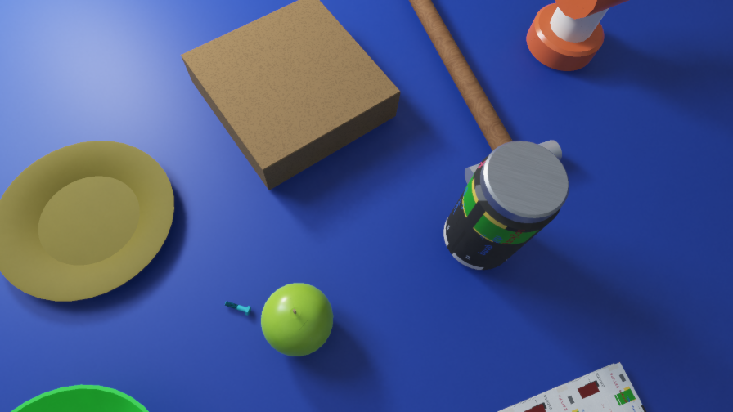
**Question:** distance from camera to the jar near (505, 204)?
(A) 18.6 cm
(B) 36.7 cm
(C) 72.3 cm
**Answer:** (B)

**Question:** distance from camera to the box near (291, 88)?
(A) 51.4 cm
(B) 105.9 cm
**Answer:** (A)

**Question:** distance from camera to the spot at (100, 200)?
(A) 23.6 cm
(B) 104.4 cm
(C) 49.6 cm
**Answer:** (C)

